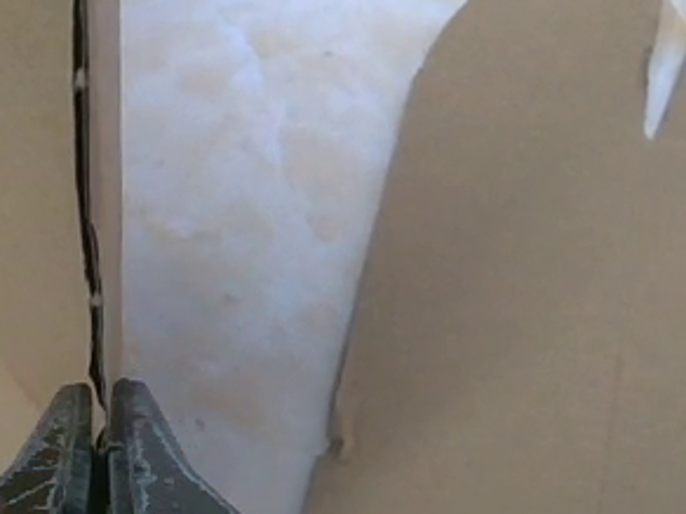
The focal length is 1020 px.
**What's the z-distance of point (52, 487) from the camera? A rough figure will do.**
About 99 millimeters

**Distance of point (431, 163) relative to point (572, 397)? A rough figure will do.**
About 67 millimeters

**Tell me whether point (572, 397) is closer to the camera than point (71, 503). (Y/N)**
N

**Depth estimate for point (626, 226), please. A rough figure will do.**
About 265 millimeters

